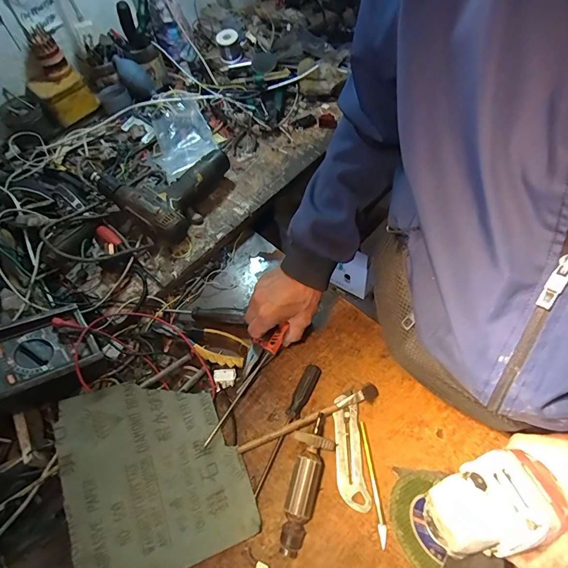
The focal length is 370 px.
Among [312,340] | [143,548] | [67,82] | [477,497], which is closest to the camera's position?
[477,497]

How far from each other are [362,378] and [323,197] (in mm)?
252

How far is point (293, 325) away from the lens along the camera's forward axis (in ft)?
1.641

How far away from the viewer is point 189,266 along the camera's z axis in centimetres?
61.3

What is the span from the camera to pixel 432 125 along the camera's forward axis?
252 millimetres

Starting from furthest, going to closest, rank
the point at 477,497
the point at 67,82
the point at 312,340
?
1. the point at 67,82
2. the point at 312,340
3. the point at 477,497

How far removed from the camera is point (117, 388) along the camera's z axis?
0.478 m

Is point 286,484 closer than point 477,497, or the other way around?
point 477,497

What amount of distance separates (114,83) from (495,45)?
84.4 cm

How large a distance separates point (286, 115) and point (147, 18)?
376mm

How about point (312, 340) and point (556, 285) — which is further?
point (312, 340)

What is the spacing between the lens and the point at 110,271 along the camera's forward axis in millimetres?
611

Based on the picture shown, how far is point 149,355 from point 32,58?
0.671 metres

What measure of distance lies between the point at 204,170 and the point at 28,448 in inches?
18.63

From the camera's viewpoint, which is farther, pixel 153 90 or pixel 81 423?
pixel 153 90

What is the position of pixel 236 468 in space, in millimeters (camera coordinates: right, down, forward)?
(-58, 227, 459)

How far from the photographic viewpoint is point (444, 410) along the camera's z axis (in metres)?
0.484

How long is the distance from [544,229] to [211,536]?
0.447 meters

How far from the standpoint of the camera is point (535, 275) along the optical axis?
0.788ft

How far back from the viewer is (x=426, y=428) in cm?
47.4

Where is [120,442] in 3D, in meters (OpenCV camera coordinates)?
(-0.202, 0.196, 0.460)

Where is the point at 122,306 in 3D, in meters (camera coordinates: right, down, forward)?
(-0.244, 0.034, 0.564)

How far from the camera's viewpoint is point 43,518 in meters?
0.446
